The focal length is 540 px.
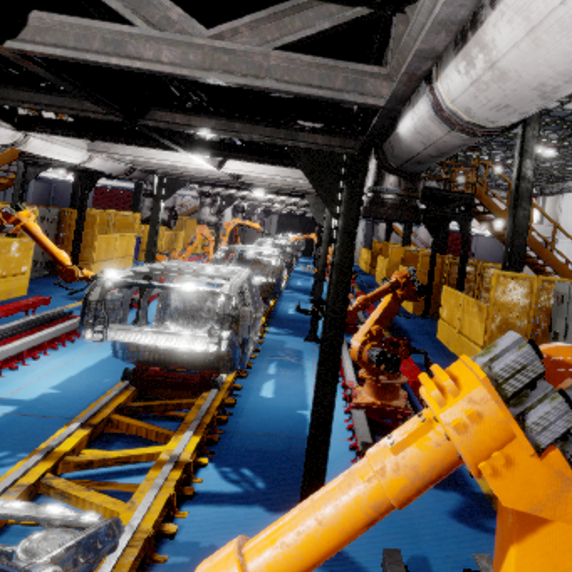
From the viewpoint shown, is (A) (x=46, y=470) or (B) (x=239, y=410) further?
(B) (x=239, y=410)

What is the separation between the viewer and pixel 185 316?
35.1ft

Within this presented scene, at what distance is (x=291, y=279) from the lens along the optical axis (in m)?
26.5

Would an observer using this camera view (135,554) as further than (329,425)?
No

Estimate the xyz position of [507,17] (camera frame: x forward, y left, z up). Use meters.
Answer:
(1.31, -0.61, 0.74)

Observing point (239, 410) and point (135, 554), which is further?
point (239, 410)

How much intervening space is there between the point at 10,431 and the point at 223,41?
18.8 ft

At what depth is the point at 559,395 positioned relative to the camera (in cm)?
126

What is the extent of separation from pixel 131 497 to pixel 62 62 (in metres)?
3.97

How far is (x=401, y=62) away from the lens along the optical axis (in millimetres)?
2389

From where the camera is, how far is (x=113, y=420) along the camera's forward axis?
7.08 m

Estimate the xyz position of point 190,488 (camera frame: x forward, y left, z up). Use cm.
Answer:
(572, 83, -188)

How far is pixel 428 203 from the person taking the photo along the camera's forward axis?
14.5m

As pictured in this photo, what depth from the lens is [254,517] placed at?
213 inches

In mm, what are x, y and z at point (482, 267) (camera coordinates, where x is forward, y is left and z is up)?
(14805, -5687, 547)

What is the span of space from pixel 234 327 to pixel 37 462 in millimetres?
2274

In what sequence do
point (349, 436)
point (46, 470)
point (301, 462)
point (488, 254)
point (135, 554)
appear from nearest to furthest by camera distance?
point (135, 554), point (46, 470), point (301, 462), point (349, 436), point (488, 254)

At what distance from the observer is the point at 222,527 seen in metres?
5.22

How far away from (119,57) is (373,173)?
8.03ft

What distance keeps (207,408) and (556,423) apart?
21.0 ft

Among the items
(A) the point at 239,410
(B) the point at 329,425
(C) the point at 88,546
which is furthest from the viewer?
(A) the point at 239,410

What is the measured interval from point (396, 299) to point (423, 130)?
5.33 m

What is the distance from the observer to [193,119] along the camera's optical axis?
477 cm
